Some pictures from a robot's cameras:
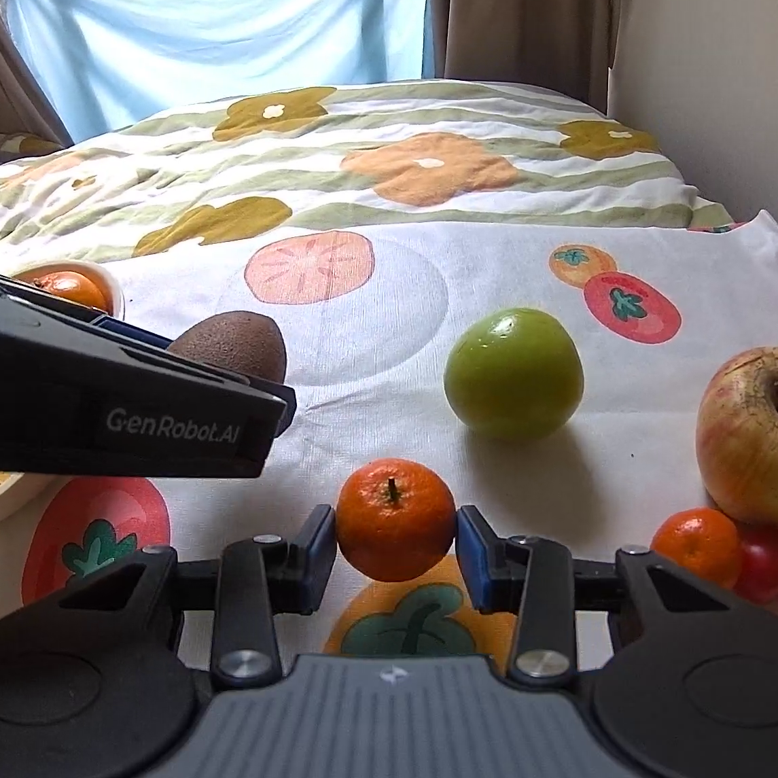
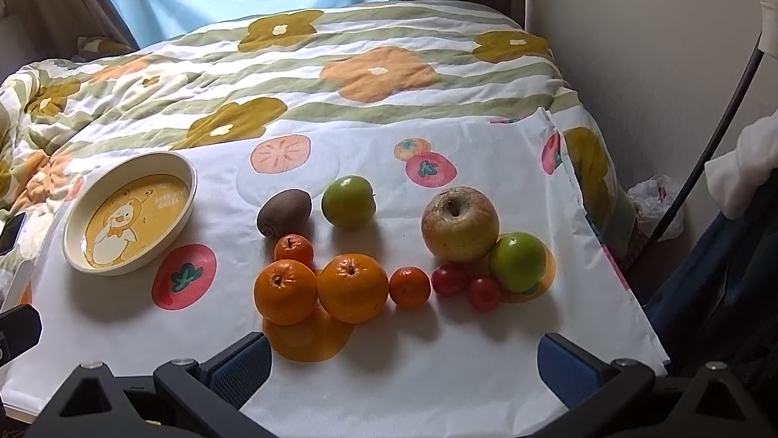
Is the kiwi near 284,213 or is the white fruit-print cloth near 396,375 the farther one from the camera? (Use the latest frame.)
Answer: kiwi
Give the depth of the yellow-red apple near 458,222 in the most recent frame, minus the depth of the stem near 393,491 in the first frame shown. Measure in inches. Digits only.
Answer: 9.0
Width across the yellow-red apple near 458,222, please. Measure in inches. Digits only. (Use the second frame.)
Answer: 2.8
